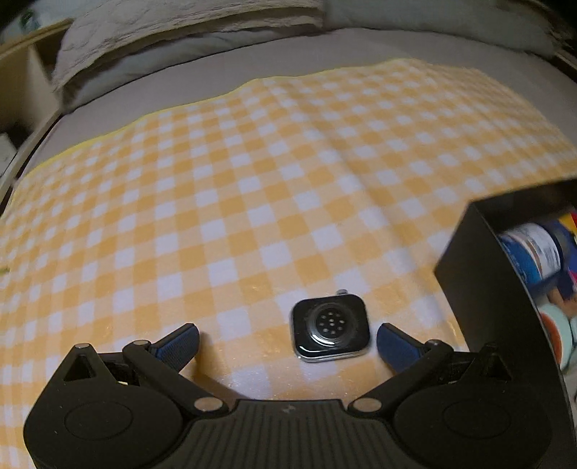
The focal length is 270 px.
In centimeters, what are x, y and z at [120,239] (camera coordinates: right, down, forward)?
(-14.4, -1.7, 20.0)

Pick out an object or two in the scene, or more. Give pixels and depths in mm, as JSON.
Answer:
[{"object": "grey bed", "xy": [252, 62], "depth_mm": 394}]

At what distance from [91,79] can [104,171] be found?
430 millimetres

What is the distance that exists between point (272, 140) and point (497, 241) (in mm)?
217

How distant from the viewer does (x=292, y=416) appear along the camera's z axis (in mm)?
55

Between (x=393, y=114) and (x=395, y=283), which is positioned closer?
(x=395, y=283)

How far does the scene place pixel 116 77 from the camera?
0.429 m

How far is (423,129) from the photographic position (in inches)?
9.21

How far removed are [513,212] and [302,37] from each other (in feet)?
2.022

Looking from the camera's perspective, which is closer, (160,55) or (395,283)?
(395,283)

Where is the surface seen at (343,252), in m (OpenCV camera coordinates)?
(0.037, -0.004, 0.175)

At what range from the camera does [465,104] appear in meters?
0.253

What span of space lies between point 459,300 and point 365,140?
173 mm

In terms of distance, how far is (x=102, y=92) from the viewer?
1.440ft

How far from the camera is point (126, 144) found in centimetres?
28.3

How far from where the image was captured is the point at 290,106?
0.901 feet

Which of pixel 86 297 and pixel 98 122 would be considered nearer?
pixel 86 297

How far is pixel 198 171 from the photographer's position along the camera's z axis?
9.30 inches
